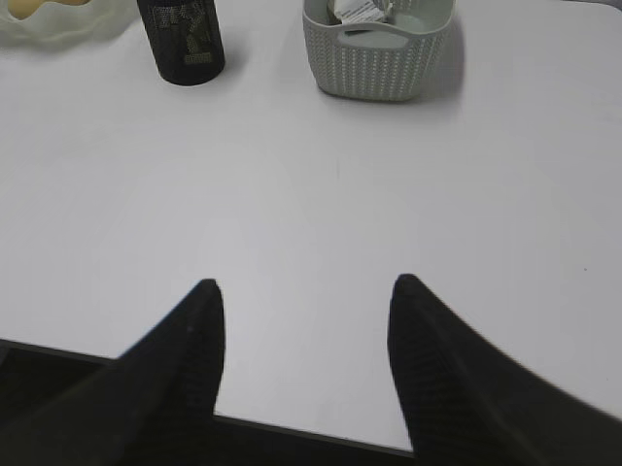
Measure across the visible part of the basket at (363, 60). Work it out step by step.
Physical span ≈ 13.3 cm
Opposite edges: (307, 50), (441, 50)
Span in pixels = 441 - 307 = 134 px
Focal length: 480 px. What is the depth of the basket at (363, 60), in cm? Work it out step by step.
Distance from the camera = focal length × physical span / span in pixels = 480 × 13.3 / 134 = 47.6 cm
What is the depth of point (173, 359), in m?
0.08
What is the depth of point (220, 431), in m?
0.33
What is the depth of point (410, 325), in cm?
10.1
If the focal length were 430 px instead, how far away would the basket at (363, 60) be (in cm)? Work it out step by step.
Distance from the camera = focal length × physical span / span in pixels = 430 × 13.3 / 134 = 42.7 cm
